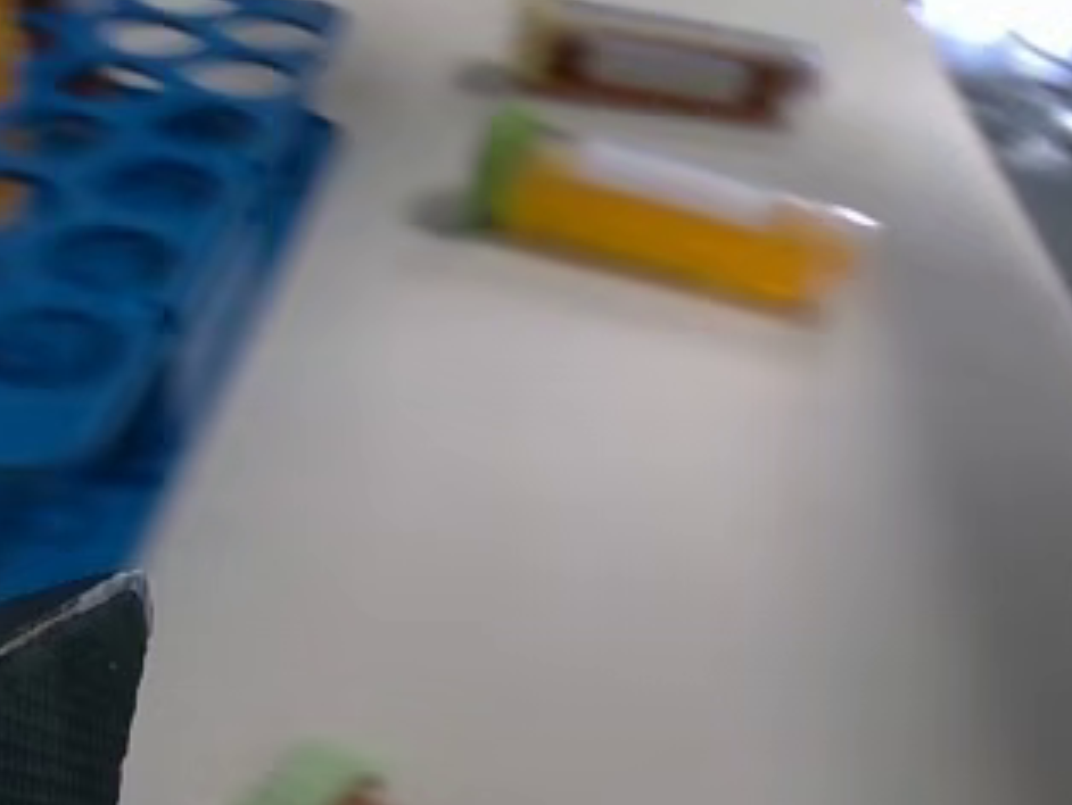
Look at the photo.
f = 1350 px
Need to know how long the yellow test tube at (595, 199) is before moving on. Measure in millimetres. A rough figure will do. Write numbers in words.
one hundred nine millimetres
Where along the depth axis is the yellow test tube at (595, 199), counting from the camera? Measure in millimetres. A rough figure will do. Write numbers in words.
three hundred eighty-nine millimetres
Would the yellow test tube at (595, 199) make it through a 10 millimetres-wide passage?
no
